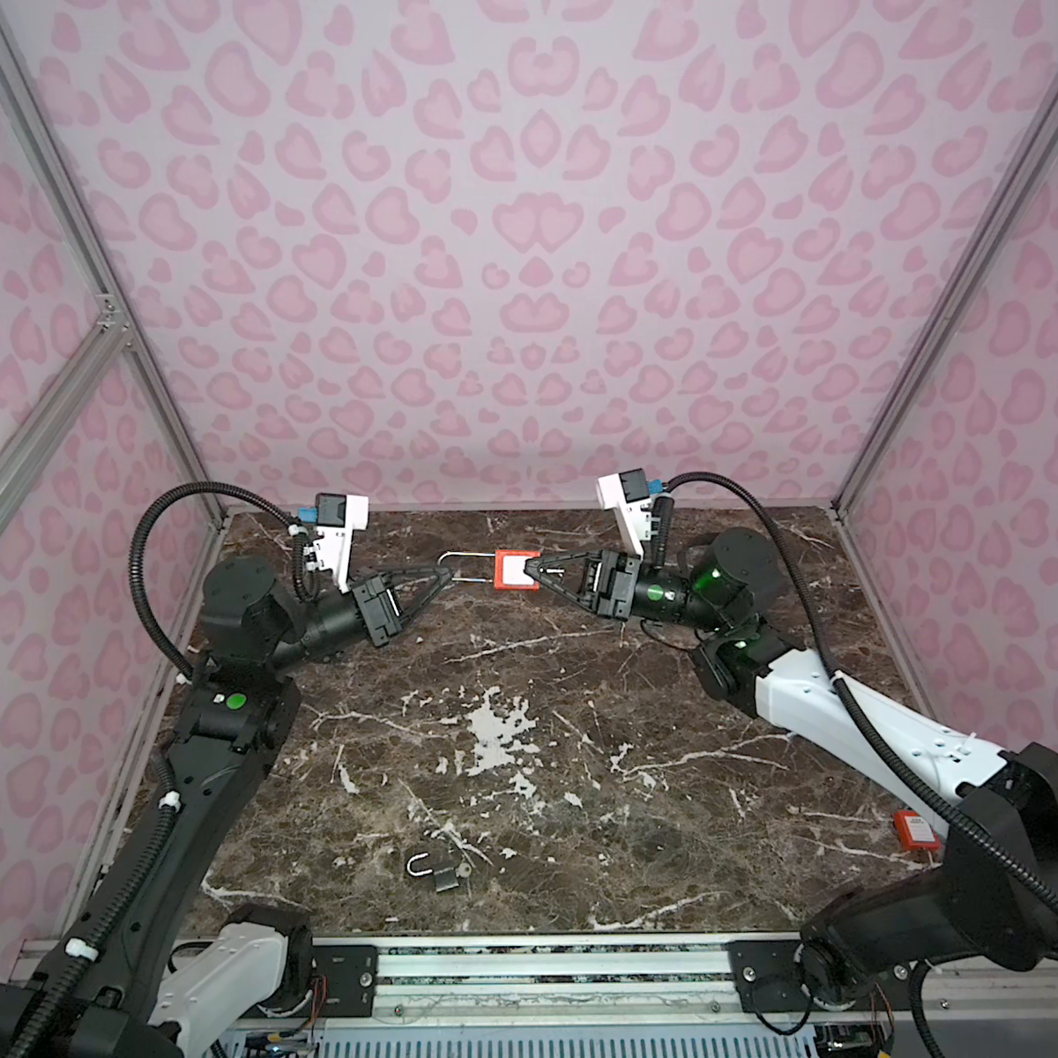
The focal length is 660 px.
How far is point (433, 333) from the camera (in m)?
1.004
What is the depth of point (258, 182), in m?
0.849
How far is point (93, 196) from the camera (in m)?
0.849
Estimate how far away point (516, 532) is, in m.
1.193
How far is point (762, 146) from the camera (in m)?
0.822
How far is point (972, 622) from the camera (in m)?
0.968
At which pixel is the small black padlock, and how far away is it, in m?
(445, 879), 0.810 m
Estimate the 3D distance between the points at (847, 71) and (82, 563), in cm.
113.4
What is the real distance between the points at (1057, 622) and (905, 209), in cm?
56.6
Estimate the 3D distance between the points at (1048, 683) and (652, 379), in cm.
67.6
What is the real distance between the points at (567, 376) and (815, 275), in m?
0.379
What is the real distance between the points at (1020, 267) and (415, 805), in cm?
106.3
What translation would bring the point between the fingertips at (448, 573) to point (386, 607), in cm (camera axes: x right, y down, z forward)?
-5.4, 3.1, -4.3
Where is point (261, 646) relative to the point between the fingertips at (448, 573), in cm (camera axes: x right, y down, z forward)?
-14.8, 5.9, -10.8
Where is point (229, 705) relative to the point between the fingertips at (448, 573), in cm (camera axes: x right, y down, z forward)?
-16.9, 10.6, -12.0
